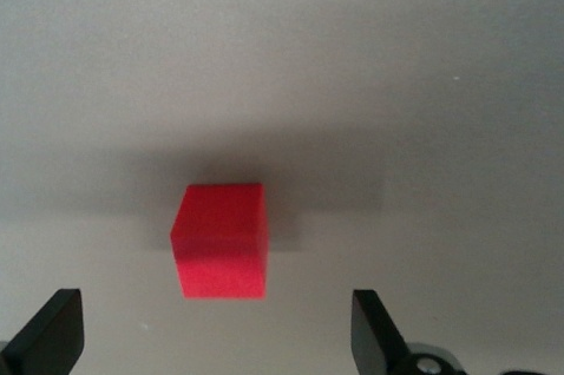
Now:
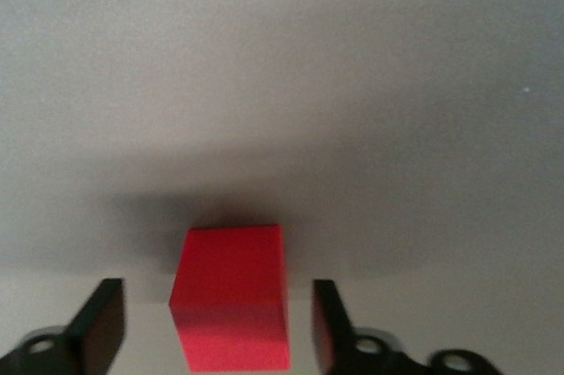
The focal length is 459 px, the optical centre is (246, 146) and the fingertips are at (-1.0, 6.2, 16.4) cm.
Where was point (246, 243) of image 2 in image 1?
[234, 194]
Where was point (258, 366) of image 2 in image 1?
[241, 293]
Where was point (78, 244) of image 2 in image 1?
[90, 192]
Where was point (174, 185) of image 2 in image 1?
[175, 146]
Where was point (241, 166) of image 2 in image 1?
[233, 132]
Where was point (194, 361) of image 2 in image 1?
[188, 287]
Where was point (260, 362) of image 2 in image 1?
[241, 290]
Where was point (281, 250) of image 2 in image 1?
[264, 202]
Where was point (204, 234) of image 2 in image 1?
[201, 188]
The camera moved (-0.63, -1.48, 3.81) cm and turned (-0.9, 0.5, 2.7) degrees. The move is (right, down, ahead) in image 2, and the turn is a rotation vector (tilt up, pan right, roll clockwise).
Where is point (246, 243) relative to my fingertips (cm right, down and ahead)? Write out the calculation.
In image 1: (234, 194)
Lens distortion: small
With the camera's turn undone = (234, 194) rotated by (0.9, -0.5, -2.7) degrees = (232, 187)
Disparity in y = 187 - 243 = -56 px
Pixels from centre = 187 - 146 = 41 px
Depth = (focal length * move down - pixels from centre * move ahead) / disparity = (459 * (-1.48) - 41 * 3.81) / (-56) = (-679.32 - 156.21) / (-56) = -835.53 / (-56) = 14.9 cm
Right of the camera = (x - centre x) * depth / focal length = (246 - 246) * 14.9 / 459 = 0.0 cm
Down from the camera = (y - centre y) * depth / focal length = (243 - 146) * 14.9 / 459 = 3.1 cm
From the fingertips = (right, down, depth) - fingertips = (0.0, 3.1, 14.9) - (-1.0, 6.2, 16.4) = (1.0, -3.1, -1.5) cm
Would closing now pinch that exact spot? no
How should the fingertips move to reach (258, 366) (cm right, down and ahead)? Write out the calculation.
In image 1: (241, 293)
Lens distortion: small
With the camera's turn undone = (241, 293) rotated by (0.9, -0.5, -2.7) degrees = (244, 285)
Disparity in y = 285 - 366 = -81 px
Pixels from centre = 285 - 146 = 139 px
Depth = (focal length * move down - pixels from centre * move ahead) / disparity = (459 * (-1.48) - 139 * 3.81) / (-81) = (-679.32 - 529.59) / (-81) = -1208.91 / (-81) = 14.9 cm
Right of the camera = (x - centre x) * depth / focal length = (258 - 246) * 14.9 / 459 = 0.4 cm
Down from the camera = (y - centre y) * depth / focal length = (366 - 146) * 14.9 / 459 = 7.1 cm
From the fingertips = (right, down, depth) - fingertips = (0.4, 7.1, 14.9) - (-1.0, 6.2, 16.4) = (1.4, 0.9, -1.5) cm
Would closing now pinch that exact spot? yes
